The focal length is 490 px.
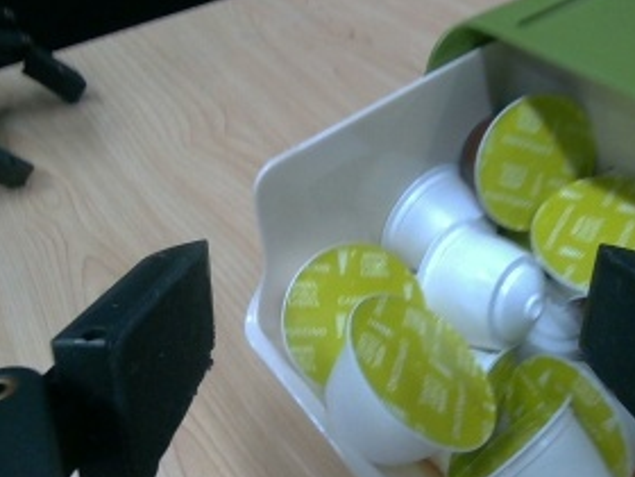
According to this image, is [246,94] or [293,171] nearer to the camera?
[293,171]

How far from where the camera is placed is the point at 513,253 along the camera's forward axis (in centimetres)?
17.1

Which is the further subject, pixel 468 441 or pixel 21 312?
pixel 21 312

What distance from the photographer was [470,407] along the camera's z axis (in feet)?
0.457

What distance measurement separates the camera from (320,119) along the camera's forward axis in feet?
1.184

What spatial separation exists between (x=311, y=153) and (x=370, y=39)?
32.0 centimetres

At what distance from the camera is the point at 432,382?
5.42 inches

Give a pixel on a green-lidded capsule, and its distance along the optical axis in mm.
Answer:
(411, 371), 137 mm

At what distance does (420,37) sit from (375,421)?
391mm

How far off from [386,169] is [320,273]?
0.050 metres

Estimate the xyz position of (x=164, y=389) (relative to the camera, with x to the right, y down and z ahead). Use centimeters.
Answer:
(-2.3, 2.3, 7.6)

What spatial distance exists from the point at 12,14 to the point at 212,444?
0.340 metres

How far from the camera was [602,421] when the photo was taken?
0.152 meters

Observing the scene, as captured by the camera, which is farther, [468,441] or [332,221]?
[332,221]

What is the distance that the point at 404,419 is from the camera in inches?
4.87

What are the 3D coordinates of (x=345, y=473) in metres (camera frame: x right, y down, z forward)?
(0.012, 0.095, 0.196)

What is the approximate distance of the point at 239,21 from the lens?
1.552 feet

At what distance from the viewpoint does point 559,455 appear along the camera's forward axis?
0.446 feet
